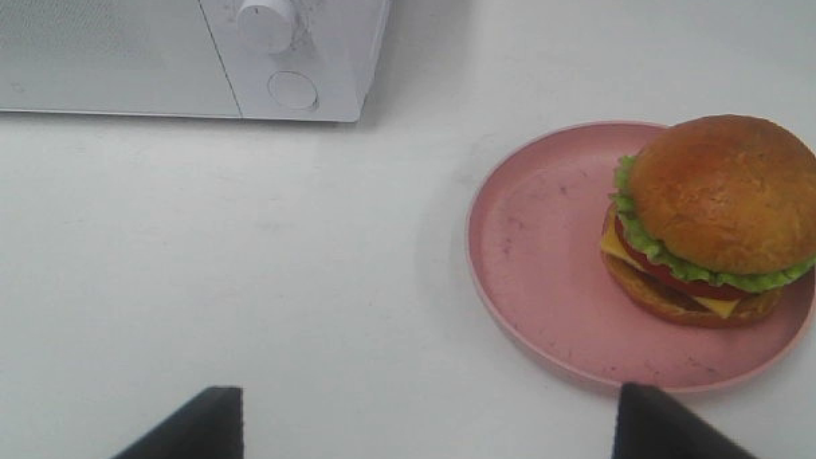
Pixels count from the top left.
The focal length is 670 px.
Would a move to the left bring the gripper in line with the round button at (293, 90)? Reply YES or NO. YES
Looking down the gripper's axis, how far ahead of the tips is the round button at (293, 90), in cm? 40.7 centimetres forward.
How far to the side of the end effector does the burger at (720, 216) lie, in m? Best guess: 0.153 metres right.
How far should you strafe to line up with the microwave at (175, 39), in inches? 6.6 inches left, more or less.
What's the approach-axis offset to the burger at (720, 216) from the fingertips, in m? The burger at (720, 216): 0.224 metres.
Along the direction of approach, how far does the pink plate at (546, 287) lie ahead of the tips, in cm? 28.9 centimetres or so.
